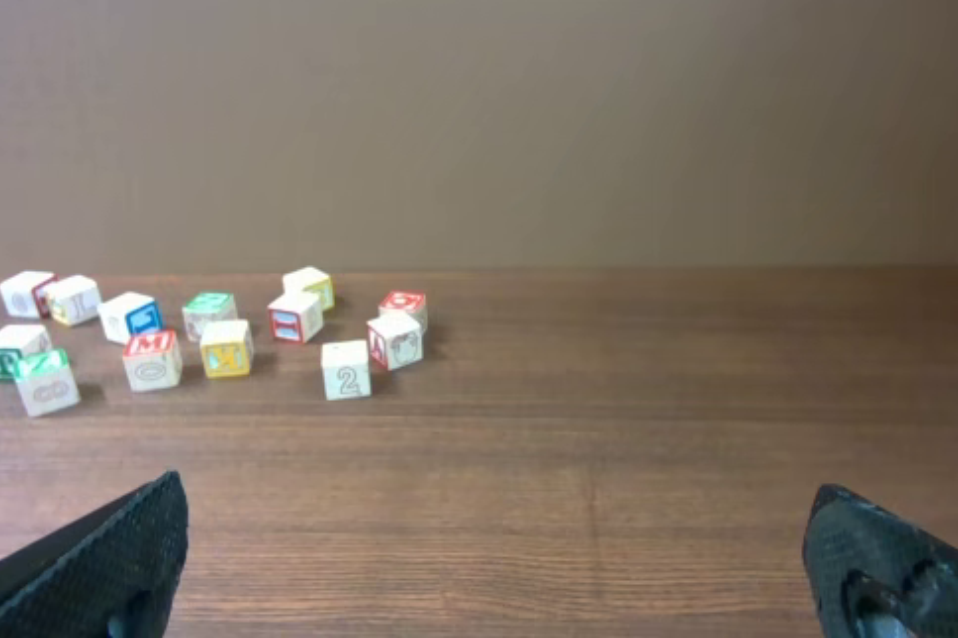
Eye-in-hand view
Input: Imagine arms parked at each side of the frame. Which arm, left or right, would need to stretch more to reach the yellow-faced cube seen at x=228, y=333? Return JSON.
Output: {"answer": "right"}
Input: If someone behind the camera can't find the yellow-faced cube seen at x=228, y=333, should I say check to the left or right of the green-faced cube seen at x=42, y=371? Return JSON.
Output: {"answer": "right"}
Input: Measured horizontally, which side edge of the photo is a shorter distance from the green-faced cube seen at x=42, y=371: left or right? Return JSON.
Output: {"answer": "left"}
